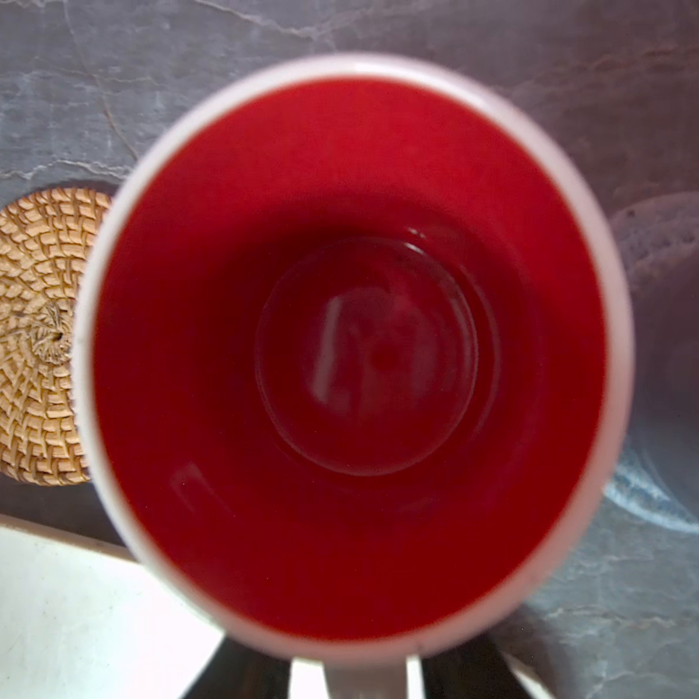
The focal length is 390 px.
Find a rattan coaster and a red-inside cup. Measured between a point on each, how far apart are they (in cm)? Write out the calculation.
Rattan coaster: at (8, 299), depth ~ 15.3 cm
Red-inside cup: at (353, 343), depth ~ 13.6 cm
Gap in the image plane ~ 13.6 cm
Depth gap = 15.3 - 13.6 = 1.7 cm
Total distance = sqrt(gap in the image plane**2 + depth gap**2) = sqrt(13.6**2 + 1.7**2) = 13.7 cm
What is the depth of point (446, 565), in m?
0.069
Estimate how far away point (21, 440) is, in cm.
15.1
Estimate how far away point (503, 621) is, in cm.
13.8
